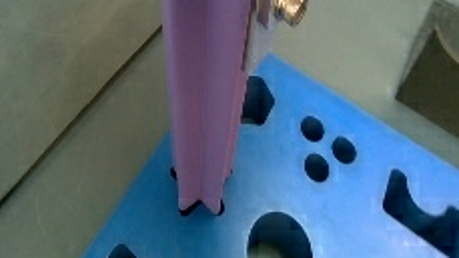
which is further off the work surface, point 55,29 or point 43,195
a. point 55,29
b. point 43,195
a
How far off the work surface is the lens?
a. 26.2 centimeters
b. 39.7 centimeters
a
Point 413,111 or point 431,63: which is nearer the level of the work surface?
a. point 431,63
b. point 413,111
b
